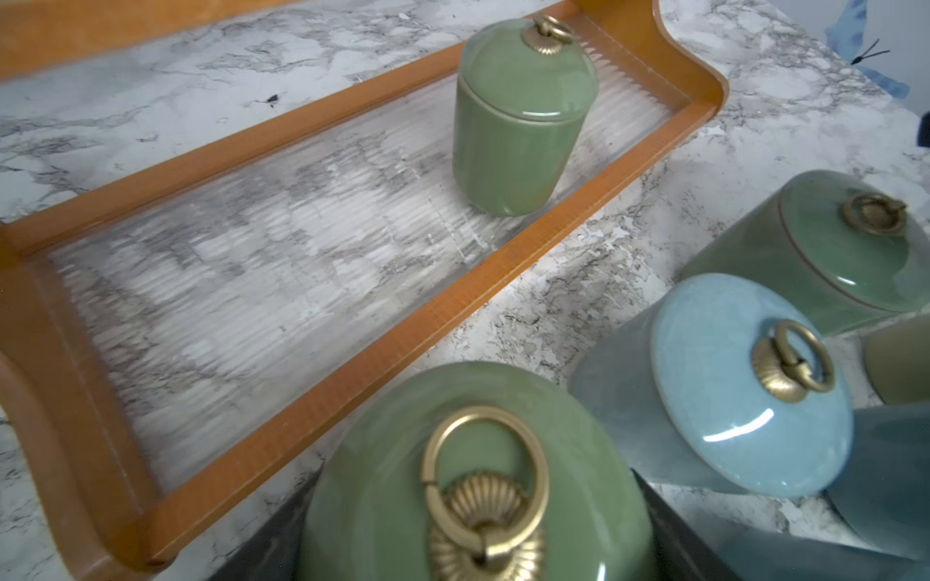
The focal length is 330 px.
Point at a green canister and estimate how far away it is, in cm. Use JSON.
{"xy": [528, 77], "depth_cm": 15.1}
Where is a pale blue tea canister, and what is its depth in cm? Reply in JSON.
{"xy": [715, 392], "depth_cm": 10.9}
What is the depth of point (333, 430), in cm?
17.1
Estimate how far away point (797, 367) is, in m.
0.11
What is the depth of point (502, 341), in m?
0.20
